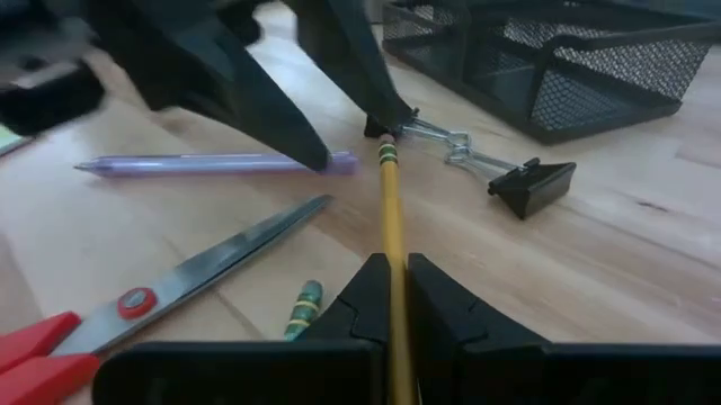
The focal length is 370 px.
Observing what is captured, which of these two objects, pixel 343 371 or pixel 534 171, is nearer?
pixel 343 371

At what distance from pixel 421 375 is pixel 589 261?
0.289 ft

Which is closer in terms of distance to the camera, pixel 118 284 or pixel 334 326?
pixel 334 326

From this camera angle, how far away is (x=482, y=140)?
203mm

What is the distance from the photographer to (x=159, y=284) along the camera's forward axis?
4.78 inches

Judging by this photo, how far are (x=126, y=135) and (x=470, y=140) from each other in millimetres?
202

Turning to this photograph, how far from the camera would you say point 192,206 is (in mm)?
162

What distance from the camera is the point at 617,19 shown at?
23.9 centimetres

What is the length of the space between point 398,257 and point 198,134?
16.6 centimetres

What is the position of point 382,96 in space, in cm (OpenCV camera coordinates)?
(0.7, -3.8, 12.7)

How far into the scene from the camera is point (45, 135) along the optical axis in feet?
0.721

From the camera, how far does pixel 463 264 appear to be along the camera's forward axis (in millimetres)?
132

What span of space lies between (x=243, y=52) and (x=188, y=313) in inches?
3.36

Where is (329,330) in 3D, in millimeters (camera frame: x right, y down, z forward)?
(-6, 21, 63)

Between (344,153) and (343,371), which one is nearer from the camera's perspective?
(343,371)

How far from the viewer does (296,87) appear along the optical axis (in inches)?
10.74

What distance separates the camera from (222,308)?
0.119 metres

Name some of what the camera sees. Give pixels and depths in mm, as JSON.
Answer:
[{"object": "yellow pencil", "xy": [391, 208], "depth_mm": 124}, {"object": "purple pen", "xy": [215, 164], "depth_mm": 179}]
